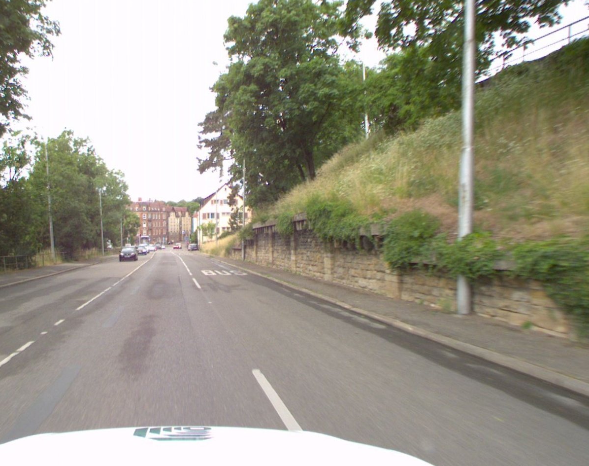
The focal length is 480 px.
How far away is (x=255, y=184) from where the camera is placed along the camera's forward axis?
39.3 meters

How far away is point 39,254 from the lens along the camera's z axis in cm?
3123

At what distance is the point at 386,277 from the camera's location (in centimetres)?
1370

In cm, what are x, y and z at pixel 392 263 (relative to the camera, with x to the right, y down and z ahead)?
(222, 76, 1279)

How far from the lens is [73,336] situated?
7245 mm

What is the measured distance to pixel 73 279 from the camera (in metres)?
19.8

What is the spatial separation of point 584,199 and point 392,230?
434 centimetres

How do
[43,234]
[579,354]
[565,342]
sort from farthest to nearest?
[43,234]
[565,342]
[579,354]

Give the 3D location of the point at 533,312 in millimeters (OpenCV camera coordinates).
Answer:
(3542, 1241, 8748)

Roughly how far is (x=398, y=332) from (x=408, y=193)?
266 inches

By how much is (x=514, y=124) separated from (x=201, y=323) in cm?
1180

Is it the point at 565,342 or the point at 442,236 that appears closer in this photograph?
the point at 565,342

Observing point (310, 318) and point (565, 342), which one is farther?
point (310, 318)

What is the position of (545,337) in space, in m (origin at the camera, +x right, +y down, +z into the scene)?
(3.42, 1.49, 8.03)

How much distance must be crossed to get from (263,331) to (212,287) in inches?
322

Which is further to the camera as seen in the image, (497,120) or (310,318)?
(497,120)

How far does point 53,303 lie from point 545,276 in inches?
409

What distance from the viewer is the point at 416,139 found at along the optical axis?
2051 centimetres

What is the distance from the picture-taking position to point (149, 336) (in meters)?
7.48

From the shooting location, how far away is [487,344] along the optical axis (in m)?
7.72

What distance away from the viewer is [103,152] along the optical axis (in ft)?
173

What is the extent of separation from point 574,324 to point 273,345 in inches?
160

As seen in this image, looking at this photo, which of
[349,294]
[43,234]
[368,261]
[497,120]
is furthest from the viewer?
[43,234]
